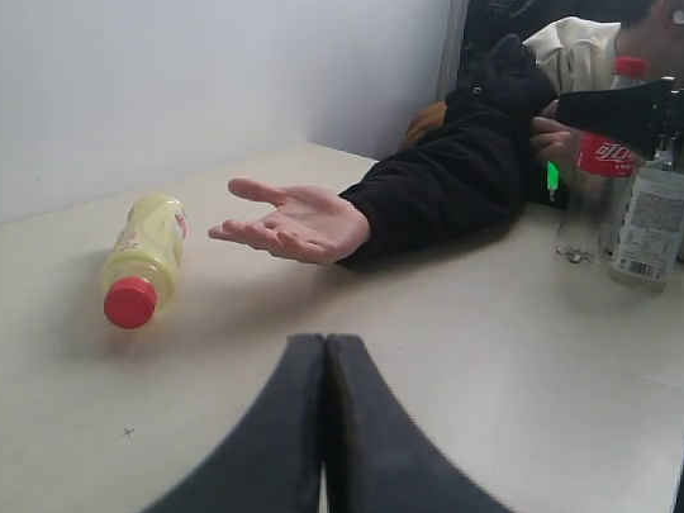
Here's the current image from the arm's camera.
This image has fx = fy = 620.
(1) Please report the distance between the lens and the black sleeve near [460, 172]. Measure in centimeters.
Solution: Maybe 77.4 centimeters.
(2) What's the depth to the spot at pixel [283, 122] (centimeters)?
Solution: About 107.8 centimeters from the camera.
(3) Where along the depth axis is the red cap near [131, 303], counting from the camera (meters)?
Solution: Close to 0.514 meters.
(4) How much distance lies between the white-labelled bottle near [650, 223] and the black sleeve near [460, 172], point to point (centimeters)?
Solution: I get 21.5 centimeters.
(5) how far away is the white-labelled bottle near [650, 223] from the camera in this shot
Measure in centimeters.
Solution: 68.4 centimeters, roughly.
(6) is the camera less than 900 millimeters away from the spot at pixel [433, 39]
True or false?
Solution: false
